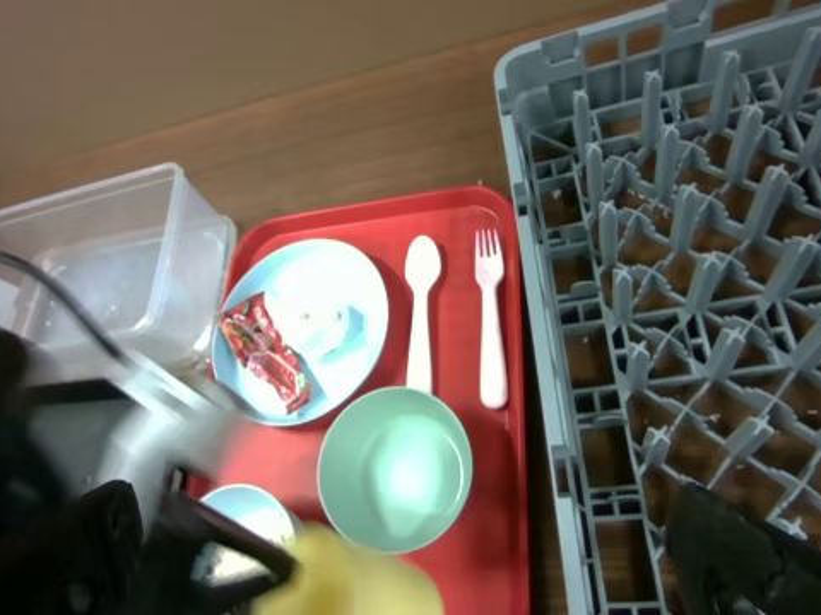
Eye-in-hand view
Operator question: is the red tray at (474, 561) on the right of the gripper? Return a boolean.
true
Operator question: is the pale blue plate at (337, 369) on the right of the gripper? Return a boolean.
false
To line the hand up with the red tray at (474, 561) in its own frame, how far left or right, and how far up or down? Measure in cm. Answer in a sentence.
The alignment correction needed for the red tray at (474, 561) in the tool frame is 5.0 centimetres right and 26.0 centimetres down.
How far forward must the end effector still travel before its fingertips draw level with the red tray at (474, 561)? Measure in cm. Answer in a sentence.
For the fingertips to be even with the red tray at (474, 561), the arm must advance 21.3 centimetres.
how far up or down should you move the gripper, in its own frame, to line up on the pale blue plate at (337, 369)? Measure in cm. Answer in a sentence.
In gripper coordinates, the vertical correction needed to align with the pale blue plate at (337, 369) is 18.6 centimetres down.
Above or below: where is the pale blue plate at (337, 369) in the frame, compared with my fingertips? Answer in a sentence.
The pale blue plate at (337, 369) appears above the fingertips in the frame.
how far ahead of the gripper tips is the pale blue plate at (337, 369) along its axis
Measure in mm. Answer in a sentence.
The pale blue plate at (337, 369) lies ahead of the gripper tips, along the gripper axis, by 354 millimetres.
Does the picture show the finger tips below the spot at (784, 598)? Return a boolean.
False.
